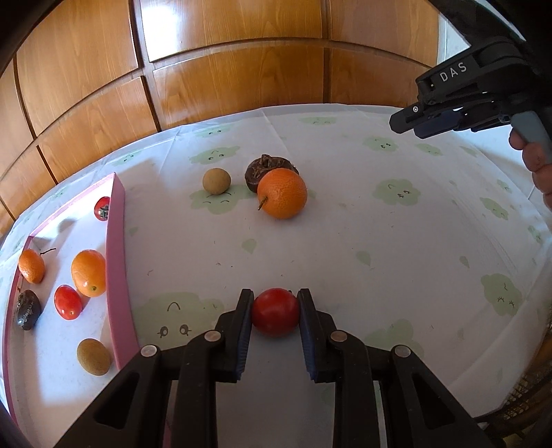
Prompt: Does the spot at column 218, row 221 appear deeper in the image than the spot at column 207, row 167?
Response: no

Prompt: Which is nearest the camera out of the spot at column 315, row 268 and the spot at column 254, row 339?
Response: the spot at column 254, row 339

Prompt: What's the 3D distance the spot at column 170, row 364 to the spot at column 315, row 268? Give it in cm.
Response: about 10.5 cm

